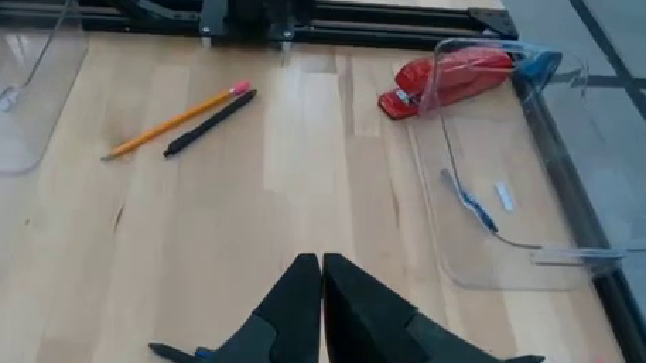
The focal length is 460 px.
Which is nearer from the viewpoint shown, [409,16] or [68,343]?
[68,343]

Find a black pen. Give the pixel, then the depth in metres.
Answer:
(173, 355), 0.374 metres

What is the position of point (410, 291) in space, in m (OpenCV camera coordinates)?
(0.083, 0.106, 0.447)

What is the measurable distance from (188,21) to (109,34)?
0.108 meters

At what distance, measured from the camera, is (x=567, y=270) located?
0.486 metres

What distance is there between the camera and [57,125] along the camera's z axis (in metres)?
0.500

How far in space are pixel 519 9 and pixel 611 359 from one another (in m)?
2.183

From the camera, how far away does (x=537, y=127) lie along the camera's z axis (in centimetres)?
59.4

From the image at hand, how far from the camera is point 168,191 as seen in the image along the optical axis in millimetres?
471

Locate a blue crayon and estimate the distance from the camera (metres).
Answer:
[477, 206], 0.515 metres

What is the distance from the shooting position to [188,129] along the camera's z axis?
52.4 cm

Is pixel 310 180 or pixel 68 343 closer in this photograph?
pixel 68 343

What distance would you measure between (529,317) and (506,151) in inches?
8.10

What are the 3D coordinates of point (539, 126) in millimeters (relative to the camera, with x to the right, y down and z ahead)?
(265, -68, 593)

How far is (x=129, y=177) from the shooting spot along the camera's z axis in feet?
1.556

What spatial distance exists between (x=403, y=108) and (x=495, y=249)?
19.9cm

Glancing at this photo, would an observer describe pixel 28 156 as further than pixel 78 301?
Yes

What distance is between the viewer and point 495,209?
0.519 meters

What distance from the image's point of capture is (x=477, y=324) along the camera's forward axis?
0.438m
